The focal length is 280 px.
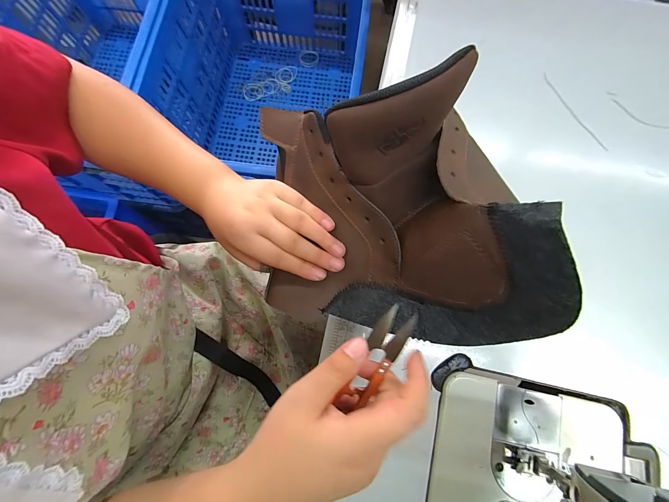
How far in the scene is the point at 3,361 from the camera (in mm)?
150

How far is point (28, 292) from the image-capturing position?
16.2 cm

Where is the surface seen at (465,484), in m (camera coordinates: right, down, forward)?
(0.122, 0.218, 0.266)

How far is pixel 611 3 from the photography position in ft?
1.236

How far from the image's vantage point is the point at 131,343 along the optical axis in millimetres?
228

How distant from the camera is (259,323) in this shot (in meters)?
0.447

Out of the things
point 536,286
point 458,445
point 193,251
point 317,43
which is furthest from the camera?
point 317,43

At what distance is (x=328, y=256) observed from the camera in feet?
0.837

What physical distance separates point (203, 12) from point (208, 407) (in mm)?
825

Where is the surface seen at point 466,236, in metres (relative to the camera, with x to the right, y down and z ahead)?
(0.088, -0.010, 0.190)

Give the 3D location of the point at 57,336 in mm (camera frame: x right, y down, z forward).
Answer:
(-173, 53, 176)

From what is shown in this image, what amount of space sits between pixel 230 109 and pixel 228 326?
0.660m

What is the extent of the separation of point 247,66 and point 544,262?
953mm

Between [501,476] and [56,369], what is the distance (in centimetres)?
37.5

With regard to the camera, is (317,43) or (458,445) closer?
(458,445)

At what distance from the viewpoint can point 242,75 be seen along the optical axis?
2.735 feet

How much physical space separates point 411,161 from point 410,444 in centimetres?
26.1

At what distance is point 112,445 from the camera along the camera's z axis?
9.04 inches

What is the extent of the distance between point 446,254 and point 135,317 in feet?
0.819

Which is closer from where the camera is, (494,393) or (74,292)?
(74,292)

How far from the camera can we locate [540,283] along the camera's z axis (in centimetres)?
16.3

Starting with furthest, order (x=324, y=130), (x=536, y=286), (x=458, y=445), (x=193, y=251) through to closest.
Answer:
(x=193, y=251)
(x=458, y=445)
(x=324, y=130)
(x=536, y=286)

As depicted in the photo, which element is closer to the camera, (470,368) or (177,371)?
(470,368)
